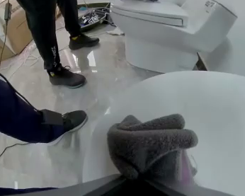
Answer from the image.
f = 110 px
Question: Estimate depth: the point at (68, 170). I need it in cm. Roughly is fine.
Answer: The camera is 47 cm from the point at (68, 170).

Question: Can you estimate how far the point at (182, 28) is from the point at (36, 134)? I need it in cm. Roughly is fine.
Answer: They're about 91 cm apart.

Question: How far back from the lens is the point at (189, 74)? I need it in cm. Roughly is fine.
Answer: It's about 19 cm away.

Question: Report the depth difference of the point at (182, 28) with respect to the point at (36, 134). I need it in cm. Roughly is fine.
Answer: 17 cm behind.

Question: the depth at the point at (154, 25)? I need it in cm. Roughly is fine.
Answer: Maybe 55 cm.

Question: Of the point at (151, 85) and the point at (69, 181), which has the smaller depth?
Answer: The point at (151, 85), it seems.

